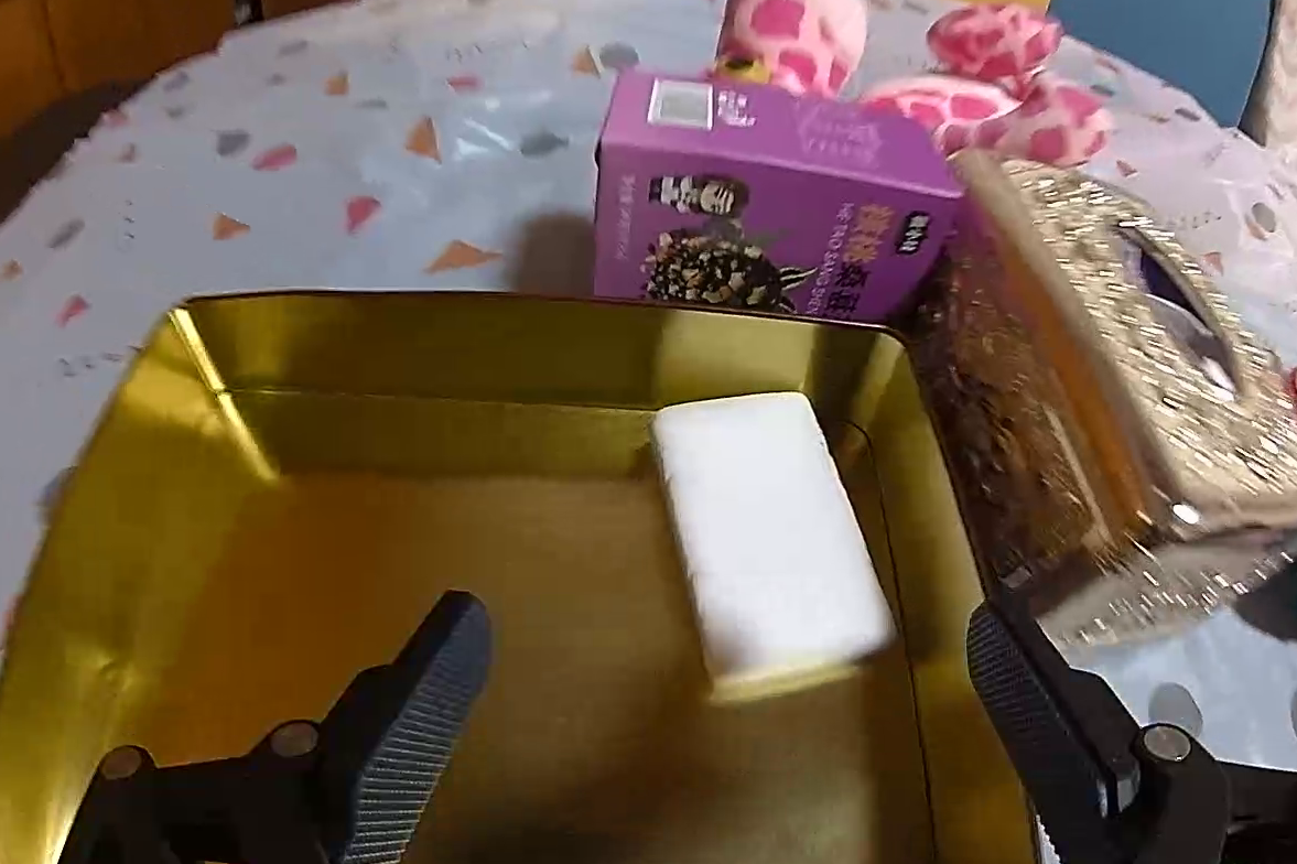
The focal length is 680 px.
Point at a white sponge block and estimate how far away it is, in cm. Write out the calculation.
Location: (763, 525)
Endpoints: (682, 560), (855, 517)
Size in the image = sqrt((855 - 682)^2 + (560 - 517)^2) = 178 px
Actual size ≈ 5.7 cm
Depth = focal length * actual size / size in the image = 680 * 5.7 / 178 = 21.8 cm
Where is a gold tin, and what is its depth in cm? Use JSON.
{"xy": [206, 525], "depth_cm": 19.1}
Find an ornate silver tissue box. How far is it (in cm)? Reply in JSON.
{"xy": [1110, 403], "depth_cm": 15.7}
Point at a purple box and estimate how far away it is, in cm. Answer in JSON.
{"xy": [768, 216], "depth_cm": 20.9}
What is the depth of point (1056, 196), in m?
0.21
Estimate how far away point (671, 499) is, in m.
0.21
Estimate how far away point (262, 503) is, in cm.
20.3
